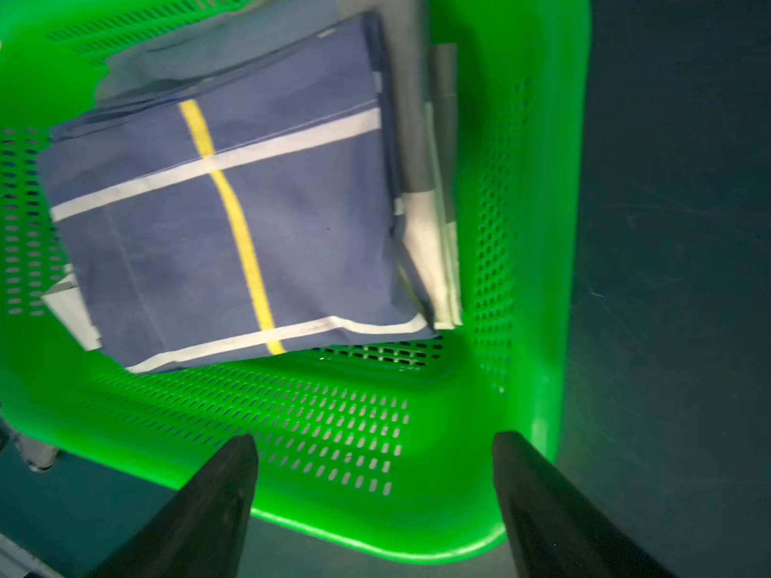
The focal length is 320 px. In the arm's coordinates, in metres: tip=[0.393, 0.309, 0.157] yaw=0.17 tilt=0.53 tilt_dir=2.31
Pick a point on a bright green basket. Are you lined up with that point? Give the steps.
Bright green basket: pixel (372, 426)
Spot straight below the gripper: (426, 354)
Gap right in the picture ~ -0.028 m
Gap up in the picture ~ -0.036 m
Picture right, in the arm's axes = (cos(yaw), sin(yaw)) = (cos(0.17), sin(0.17)) = (0.986, 0.169)
Picture up, in the arm's axes = (-sin(yaw), cos(yaw)) = (-0.169, 0.986)
Move = gap right * picture right + gap up * picture up = -0.028 * (0.986, 0.169) + (-0.036) * (-0.169, 0.986) = (-0.022, -0.040) m
Goal = tip + move = (0.393, 0.309) + (-0.022, -0.040) = (0.371, 0.269) m
Distance to move = sqrt((-0.022)**2 + (-0.040)**2) = 0.046 m
Lined up (within 0.02 m)? 0.046 >= 0.02, so no
